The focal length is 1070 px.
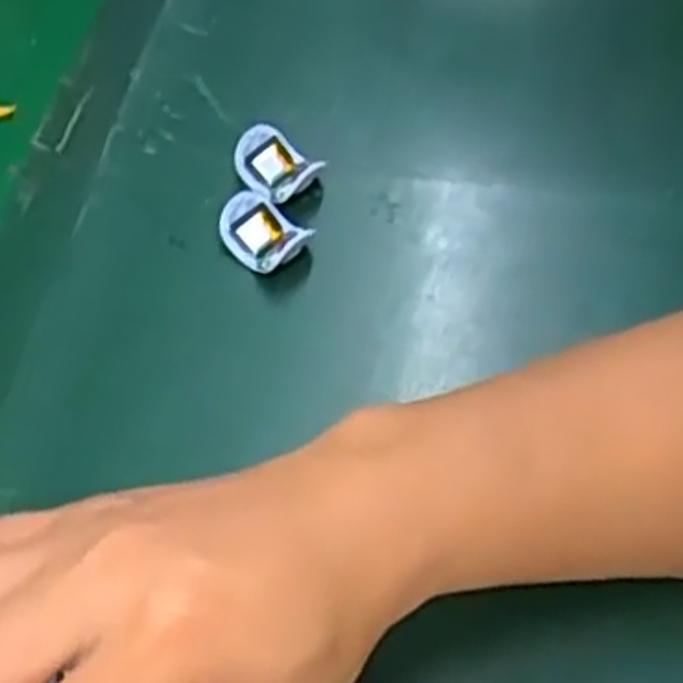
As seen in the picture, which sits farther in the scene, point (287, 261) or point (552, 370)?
point (287, 261)

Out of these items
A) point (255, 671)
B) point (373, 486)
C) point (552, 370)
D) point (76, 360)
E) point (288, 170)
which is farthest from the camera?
point (288, 170)

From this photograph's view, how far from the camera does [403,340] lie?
47.3 cm

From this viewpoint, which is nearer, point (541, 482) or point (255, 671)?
point (255, 671)

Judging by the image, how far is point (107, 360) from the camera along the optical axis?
0.464 meters

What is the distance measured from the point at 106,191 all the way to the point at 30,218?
4.0 centimetres

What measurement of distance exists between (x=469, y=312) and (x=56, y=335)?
0.183 metres

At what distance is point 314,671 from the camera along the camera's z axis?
0.287 m

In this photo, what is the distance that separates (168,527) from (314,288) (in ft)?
0.702

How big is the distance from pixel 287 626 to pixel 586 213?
295mm

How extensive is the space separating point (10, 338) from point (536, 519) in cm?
24.8

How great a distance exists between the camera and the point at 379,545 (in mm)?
309

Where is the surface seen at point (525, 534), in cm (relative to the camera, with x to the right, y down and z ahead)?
(5.5, 5.9, 33.6)

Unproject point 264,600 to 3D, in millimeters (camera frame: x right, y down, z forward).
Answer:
(-20, 67, 280)

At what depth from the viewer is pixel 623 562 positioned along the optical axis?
36.5 centimetres

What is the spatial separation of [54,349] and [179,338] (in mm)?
56

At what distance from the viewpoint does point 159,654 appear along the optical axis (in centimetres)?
26.0

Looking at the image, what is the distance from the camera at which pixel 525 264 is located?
49.3 cm

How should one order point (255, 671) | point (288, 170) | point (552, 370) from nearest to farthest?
point (255, 671) < point (552, 370) < point (288, 170)

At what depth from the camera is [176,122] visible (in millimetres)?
549

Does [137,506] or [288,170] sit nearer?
[137,506]

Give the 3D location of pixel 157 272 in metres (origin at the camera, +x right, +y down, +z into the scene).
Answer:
(-0.086, -0.032, 0.491)

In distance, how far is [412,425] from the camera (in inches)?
13.33
